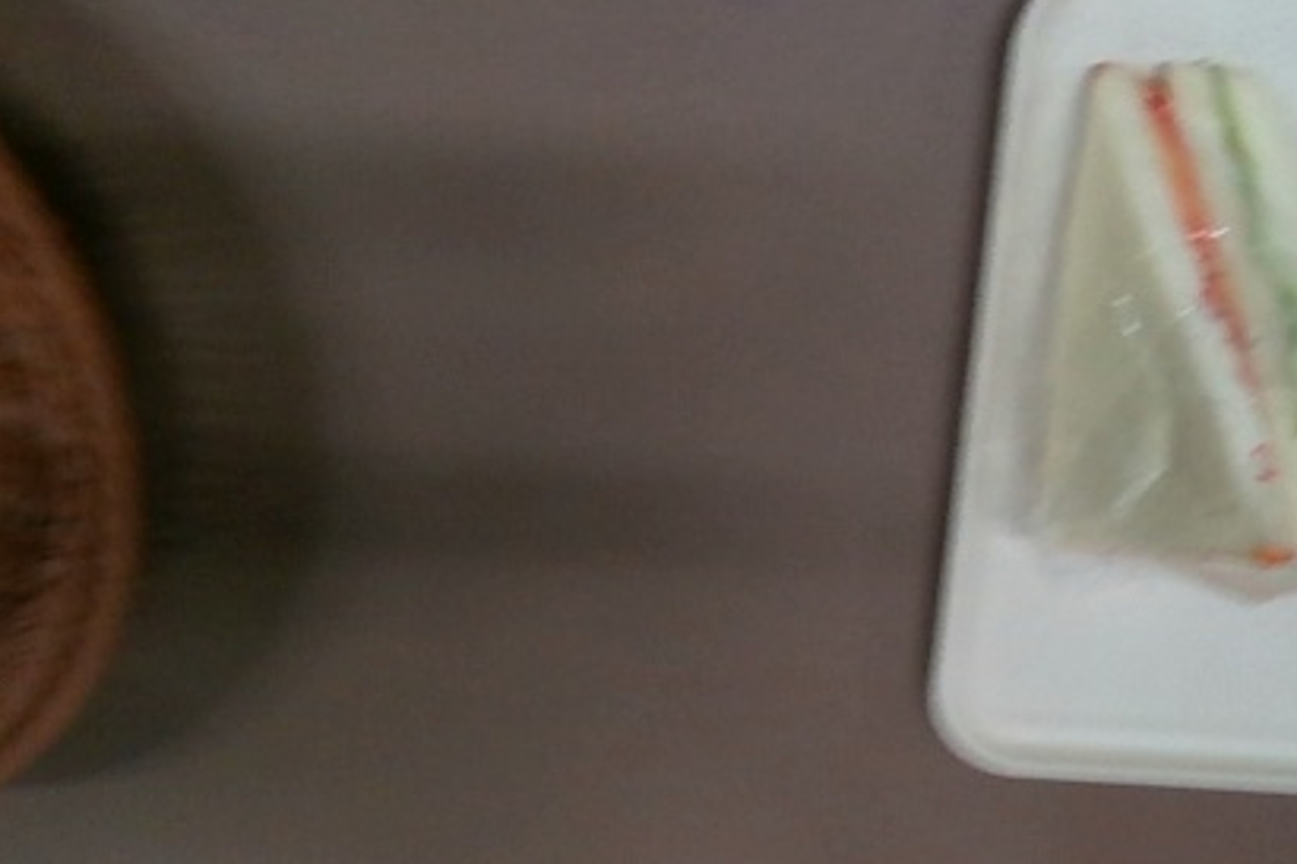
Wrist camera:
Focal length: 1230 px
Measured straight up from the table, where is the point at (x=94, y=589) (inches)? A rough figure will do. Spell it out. Two inches
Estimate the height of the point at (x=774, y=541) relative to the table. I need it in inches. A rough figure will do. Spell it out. Zero inches
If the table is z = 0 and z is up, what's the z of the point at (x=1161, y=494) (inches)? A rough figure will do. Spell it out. One inch
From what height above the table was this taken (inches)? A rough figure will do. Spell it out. Fifteen inches
